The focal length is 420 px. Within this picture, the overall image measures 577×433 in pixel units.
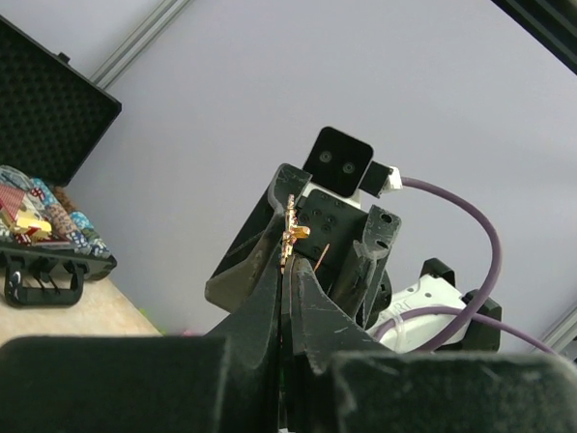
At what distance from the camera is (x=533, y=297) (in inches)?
30.97

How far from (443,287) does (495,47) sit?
58.9cm

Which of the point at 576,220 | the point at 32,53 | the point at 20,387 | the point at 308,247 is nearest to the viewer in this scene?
the point at 20,387

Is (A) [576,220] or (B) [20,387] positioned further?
(A) [576,220]

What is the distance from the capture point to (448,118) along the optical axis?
810 millimetres

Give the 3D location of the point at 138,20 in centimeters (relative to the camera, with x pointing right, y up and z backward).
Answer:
(-30.7, 40.1, -84.9)

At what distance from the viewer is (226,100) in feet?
2.80

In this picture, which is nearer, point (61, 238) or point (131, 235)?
point (61, 238)

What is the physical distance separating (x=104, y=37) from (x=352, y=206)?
0.75 m

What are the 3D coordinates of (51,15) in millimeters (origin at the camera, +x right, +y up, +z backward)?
(-392, 332, -683)

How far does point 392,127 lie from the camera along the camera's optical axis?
82.0cm

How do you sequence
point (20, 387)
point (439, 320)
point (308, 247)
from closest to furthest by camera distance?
1. point (20, 387)
2. point (308, 247)
3. point (439, 320)

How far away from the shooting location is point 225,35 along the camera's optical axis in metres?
0.86

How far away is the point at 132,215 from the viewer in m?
0.86

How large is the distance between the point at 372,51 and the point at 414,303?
1.885ft

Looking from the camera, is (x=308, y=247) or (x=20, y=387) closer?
(x=20, y=387)

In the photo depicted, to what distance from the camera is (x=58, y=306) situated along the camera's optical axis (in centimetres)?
61.8

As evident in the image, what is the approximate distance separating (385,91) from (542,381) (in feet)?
2.77

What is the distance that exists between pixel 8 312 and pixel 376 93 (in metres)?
0.71

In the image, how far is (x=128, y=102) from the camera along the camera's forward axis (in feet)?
2.85

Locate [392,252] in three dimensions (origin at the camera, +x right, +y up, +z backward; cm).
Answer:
(20.1, -7.0, -80.7)

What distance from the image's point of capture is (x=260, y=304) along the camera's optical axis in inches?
3.97

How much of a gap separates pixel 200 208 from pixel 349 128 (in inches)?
13.36
